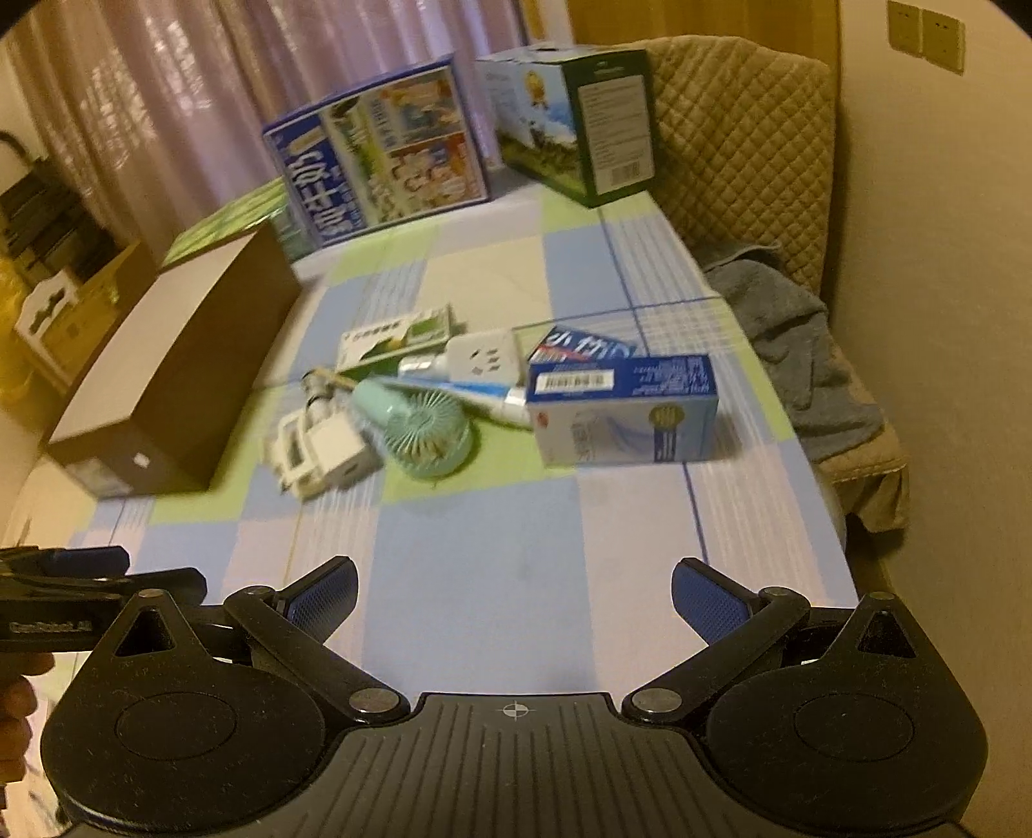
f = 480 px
Measured horizontally, which side edge of the photo is a longer distance from the cardboard box located at 152,414: right or left?

right

Sweeping sideways from the photo's centre, which direction gets you to the cardboard box located at 152,414 before you hit the edge, left or right?

left

